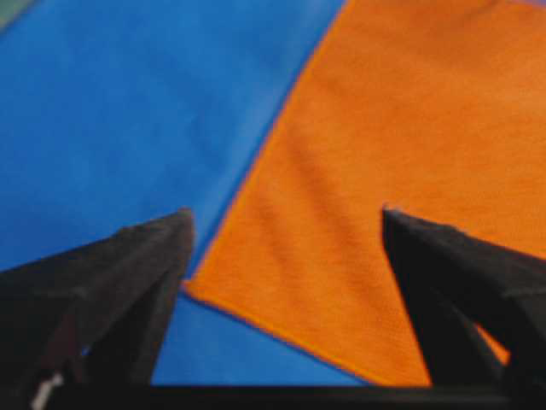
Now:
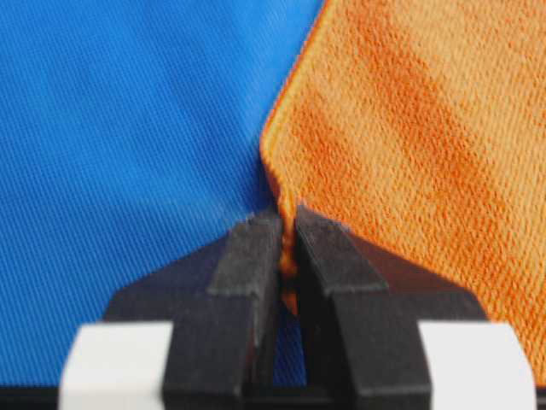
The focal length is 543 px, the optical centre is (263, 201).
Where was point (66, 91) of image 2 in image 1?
[100, 187]
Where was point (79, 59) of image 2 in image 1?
[109, 169]
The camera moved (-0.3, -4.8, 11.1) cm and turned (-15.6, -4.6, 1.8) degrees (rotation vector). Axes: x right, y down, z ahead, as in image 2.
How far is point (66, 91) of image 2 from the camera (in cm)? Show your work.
In image 1: (100, 187)
Lens distortion: small
Without the rotation = (100, 187) rotated by (15.6, 4.6, -1.8) degrees = (138, 41)
Parallax in x = 138 - 66 = 72 px
Pixels from centre = 138 - 263 = -125 px
Depth = (focal length × move right - pixels from centre × move ahead) / parallax = (543 × (-0.3) - (-125) × 11.1) / 72 = (-162.9 - (-1387.5)) / 72 = 1224.6 / 72 = 17.0 cm
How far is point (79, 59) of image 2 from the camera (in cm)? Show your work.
In image 1: (109, 169)
Lens distortion: small
Without the rotation = (109, 169) rotated by (15.6, 4.6, -1.8) degrees = (145, 21)
Parallax in x = 145 - 79 = 66 px
Pixels from centre = 145 - 263 = -118 px
Depth = (focal length × move right - pixels from centre × move ahead) / parallax = (543 × (-0.3) - (-118) × 11.1) / 66 = (-162.9 - (-1309.8)) / 66 = 1146.9 / 66 = 17.4 cm
